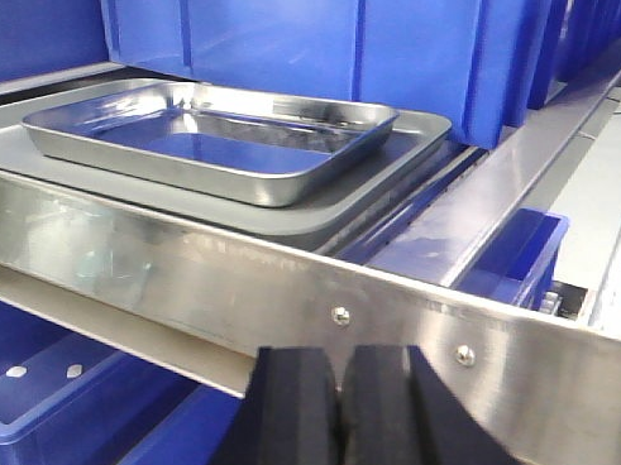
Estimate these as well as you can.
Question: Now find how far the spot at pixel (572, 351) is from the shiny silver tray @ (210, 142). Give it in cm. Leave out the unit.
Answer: 35.5

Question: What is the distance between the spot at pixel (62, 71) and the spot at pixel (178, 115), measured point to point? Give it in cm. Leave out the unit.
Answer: 17.8

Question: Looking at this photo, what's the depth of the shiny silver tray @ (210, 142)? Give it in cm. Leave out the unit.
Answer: 50.7

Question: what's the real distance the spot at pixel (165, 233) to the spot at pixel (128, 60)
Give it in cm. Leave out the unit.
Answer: 42.4

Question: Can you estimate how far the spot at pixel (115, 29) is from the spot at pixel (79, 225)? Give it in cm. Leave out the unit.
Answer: 39.1

